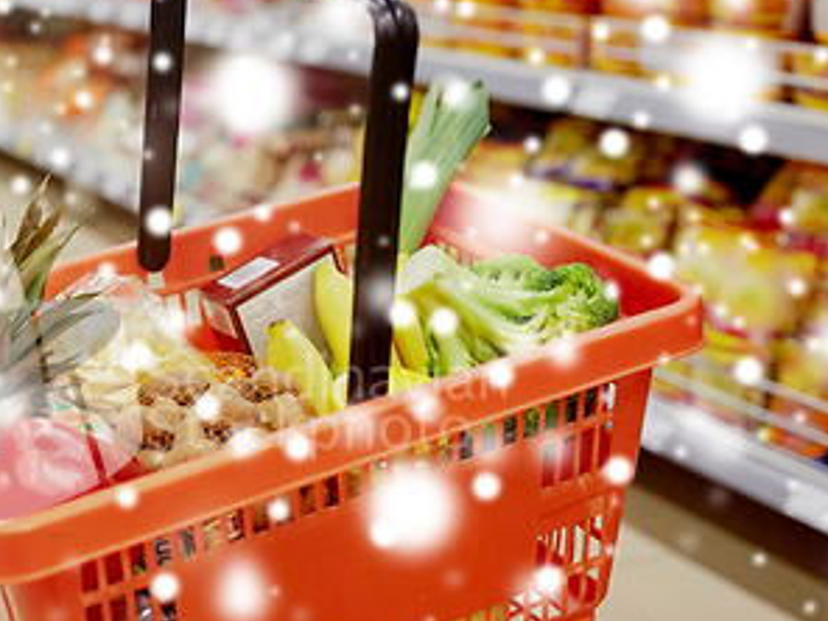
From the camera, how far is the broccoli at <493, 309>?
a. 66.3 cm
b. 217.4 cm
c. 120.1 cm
c
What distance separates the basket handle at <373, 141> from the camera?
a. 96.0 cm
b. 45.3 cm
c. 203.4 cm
a
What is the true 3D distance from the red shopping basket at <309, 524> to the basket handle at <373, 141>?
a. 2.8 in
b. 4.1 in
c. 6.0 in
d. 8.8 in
d
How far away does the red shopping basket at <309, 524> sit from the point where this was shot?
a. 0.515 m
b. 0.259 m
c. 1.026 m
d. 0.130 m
c
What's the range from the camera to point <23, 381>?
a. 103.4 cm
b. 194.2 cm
a
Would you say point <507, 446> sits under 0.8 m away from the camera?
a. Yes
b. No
b
